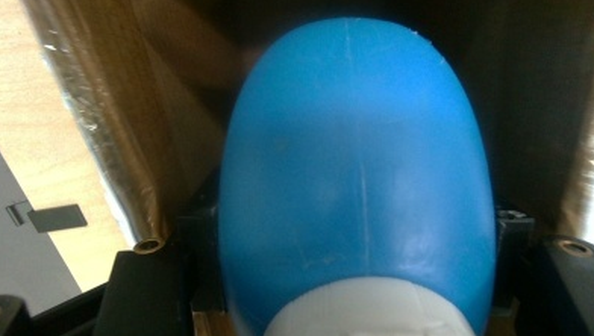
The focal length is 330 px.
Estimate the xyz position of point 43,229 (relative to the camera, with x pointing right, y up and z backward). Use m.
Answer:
(-0.224, -0.054, -0.294)

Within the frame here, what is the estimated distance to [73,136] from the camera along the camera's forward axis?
0.853 feet

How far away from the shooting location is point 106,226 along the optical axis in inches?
11.49

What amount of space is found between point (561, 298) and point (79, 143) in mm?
302

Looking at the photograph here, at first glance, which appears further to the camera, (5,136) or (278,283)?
(5,136)

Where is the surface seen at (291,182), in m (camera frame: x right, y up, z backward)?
(-0.001, -0.003, -0.068)

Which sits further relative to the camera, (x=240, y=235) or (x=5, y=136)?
(x=5, y=136)

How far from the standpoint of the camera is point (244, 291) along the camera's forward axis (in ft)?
0.225

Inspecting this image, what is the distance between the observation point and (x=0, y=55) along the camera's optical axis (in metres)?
0.238

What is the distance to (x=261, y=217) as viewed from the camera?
0.224ft

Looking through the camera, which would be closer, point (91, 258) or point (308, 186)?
point (308, 186)

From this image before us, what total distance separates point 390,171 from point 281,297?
0.033 m

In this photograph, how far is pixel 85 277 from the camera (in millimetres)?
316

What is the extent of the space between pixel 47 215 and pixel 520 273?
13.52 inches

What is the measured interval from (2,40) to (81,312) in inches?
10.18

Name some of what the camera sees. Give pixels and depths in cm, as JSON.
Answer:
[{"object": "blue bottle", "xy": [356, 188], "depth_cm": 6.5}]

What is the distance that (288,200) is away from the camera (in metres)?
0.067

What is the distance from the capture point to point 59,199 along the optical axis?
0.283 m
